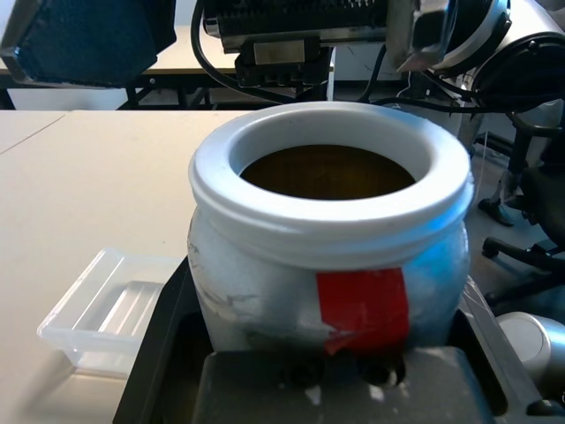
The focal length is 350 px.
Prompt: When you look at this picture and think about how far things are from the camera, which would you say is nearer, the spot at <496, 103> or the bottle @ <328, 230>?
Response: The bottle @ <328, 230> is closer to the camera.

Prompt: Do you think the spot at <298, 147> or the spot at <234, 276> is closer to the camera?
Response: That's the spot at <234, 276>.

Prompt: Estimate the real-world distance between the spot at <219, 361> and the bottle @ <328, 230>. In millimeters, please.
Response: Straight line: 32 millimetres.

